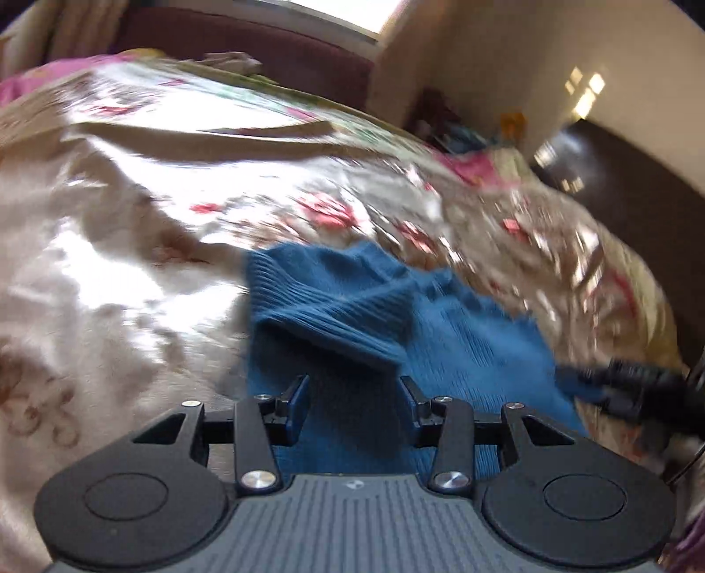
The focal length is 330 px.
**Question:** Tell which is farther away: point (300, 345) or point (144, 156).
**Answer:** point (144, 156)

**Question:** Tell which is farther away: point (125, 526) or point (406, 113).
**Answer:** point (406, 113)

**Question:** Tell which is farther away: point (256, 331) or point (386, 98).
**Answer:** point (386, 98)

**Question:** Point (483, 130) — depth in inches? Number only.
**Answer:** 66.6

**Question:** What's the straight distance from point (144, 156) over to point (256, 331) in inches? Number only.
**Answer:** 11.1

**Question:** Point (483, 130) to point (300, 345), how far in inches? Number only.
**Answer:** 80.0

